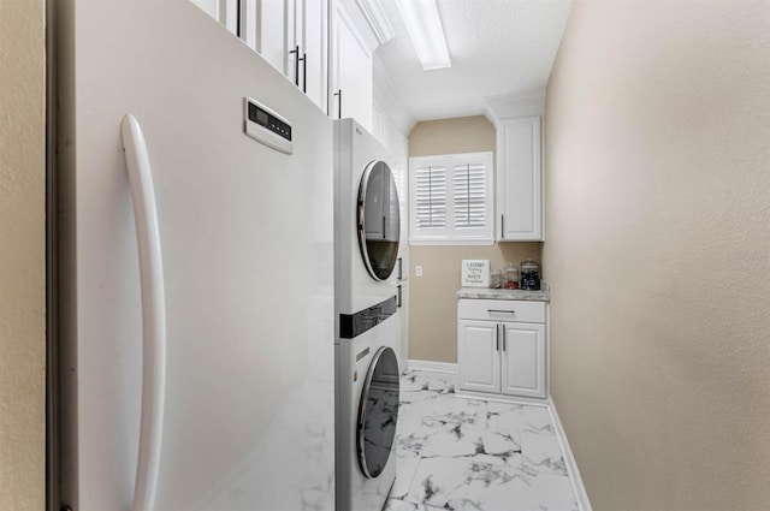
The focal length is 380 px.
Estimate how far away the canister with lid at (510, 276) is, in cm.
367.6
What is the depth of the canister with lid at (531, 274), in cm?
351.2
